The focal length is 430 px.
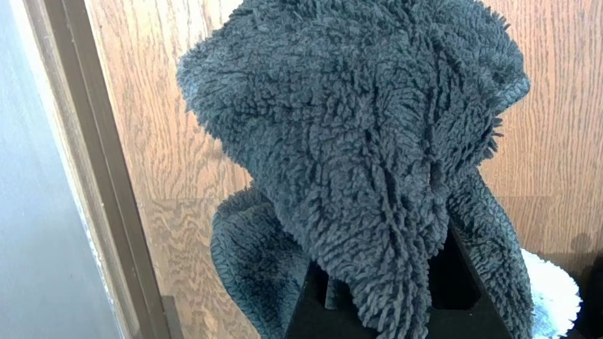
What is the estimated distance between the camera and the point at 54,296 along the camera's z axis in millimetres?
417

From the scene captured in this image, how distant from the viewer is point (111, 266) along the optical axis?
1.608ft

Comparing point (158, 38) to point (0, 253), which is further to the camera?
point (158, 38)

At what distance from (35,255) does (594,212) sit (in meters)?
0.597

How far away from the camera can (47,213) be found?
41.1 centimetres

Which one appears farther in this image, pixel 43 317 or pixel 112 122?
pixel 112 122

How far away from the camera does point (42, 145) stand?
408 millimetres

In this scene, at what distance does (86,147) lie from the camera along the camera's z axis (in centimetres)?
44.5

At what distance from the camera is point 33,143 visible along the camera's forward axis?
398 mm

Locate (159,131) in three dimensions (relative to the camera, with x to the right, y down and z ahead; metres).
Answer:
(-0.156, -0.041, 0.496)

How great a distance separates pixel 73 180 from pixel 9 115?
3.49 inches

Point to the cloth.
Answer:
[356,124]

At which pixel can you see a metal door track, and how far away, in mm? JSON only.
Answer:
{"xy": [95, 175], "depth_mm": 457}

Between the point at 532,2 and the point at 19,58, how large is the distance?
0.465 m

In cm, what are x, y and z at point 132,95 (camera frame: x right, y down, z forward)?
(-17.9, -7.8, 48.2)

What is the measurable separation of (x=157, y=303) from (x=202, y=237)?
0.119m

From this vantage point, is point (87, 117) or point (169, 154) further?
point (169, 154)

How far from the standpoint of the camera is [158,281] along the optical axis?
1.891 feet

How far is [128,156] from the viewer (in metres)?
0.510
